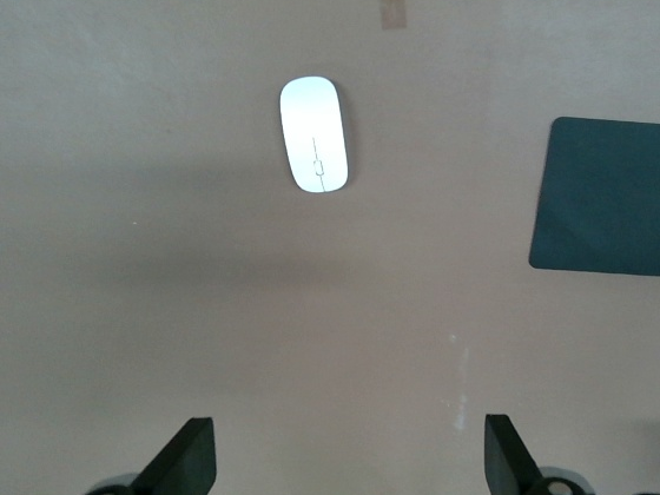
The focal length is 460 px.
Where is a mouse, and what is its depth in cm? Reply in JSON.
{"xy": [312, 134], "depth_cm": 45.4}
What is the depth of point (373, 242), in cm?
49.9
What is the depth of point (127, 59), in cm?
44.0
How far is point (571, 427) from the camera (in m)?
0.575
